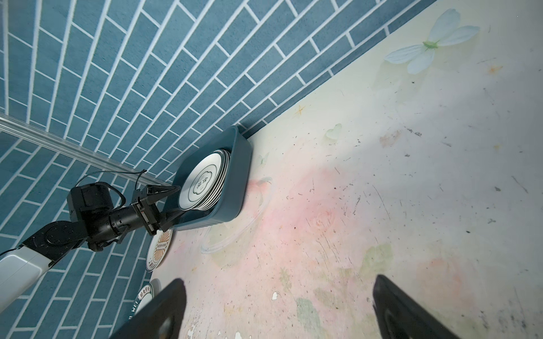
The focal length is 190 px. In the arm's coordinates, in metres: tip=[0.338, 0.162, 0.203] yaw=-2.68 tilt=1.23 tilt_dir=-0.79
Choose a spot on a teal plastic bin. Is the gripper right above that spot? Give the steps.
Teal plastic bin: pixel (239, 178)
Going straight down, the gripper lands at: (391, 309)
Error right in the image ~ -0.243 m
Error up in the image ~ 0.261 m
Image right, in the arm's axes = (cos(yaw), sin(yaw)) = (cos(-2.68), sin(-2.68)) = (-0.895, -0.445)
Image up, in the arm's axes = (-sin(yaw), cos(yaw)) = (0.445, -0.895)
Move = error right * image right + error up * image up = -0.243 * (-0.895, -0.445) + 0.261 * (0.445, -0.895) = (0.334, -0.125) m
Target = tip + move = (0.338, 0.162) + (0.334, -0.125) = (0.672, 0.037) m
Length of the move = sqrt(0.334**2 + (-0.125)**2) = 0.357 m
Lined up (within 0.02 m)? 0.357 >= 0.02, so no
